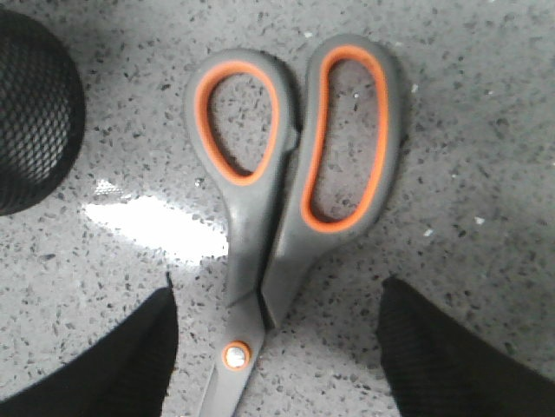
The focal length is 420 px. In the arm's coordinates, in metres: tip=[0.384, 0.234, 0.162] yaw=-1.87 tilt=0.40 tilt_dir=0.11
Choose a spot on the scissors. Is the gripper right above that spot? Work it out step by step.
Scissors: pixel (270, 258)
Where the gripper would land: (297, 289)
Error right in the picture ≈ -0.009 m
Error up in the picture ≈ 0.011 m
Picture right, in the arm's axes = (cos(yaw), sin(yaw)) = (cos(-1.87), sin(-1.87)) = (-0.295, -0.956)
Picture up, in the arm's axes = (-sin(yaw), cos(yaw)) = (0.956, -0.295)
Move = error right * picture right + error up * picture up = -0.009 * (-0.295, -0.956) + 0.011 * (0.956, -0.295) = (0.013, 0.005) m
New position = tip + move = (0.384, 0.234) + (0.013, 0.005) = (0.397, 0.239) m
Distance to move = sqrt(0.013^2 + 0.005^2) = 0.014 m
Lined up (within 0.02 m)? 0.014 < 0.02, so yes
